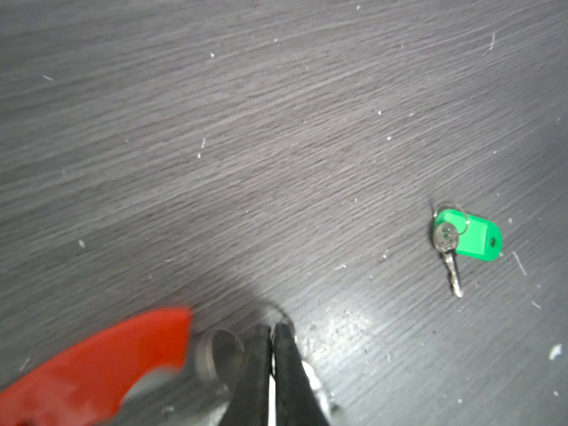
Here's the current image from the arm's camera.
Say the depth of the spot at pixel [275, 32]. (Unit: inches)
About 4.6 inches.

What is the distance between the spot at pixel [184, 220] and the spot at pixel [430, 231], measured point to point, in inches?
About 5.2 inches.

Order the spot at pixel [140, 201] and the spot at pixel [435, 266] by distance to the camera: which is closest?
The spot at pixel [140, 201].

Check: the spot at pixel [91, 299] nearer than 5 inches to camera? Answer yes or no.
Yes.

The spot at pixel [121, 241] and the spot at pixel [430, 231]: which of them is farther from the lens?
The spot at pixel [430, 231].

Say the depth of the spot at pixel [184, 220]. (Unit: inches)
About 4.0 inches.

